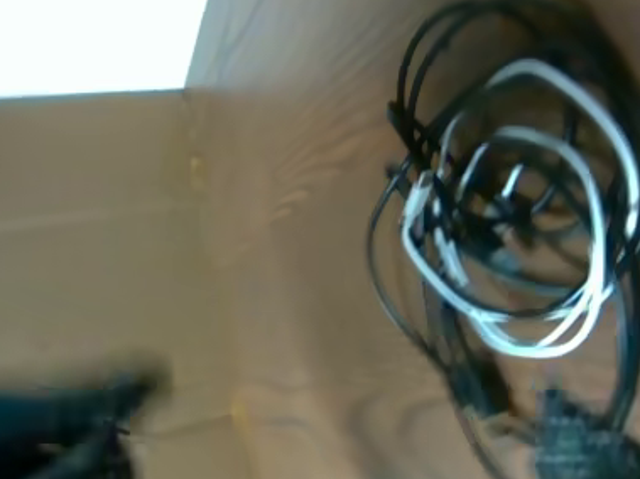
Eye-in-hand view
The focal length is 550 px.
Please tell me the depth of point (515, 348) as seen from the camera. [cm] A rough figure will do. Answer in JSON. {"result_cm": 28}
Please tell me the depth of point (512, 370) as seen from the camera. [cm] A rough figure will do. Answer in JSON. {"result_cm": 29}
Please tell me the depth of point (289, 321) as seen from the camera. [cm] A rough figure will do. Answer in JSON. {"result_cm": 63}
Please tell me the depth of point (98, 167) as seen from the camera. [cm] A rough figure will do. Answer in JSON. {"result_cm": 95}
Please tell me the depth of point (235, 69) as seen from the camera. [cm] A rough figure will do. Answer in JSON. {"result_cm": 68}
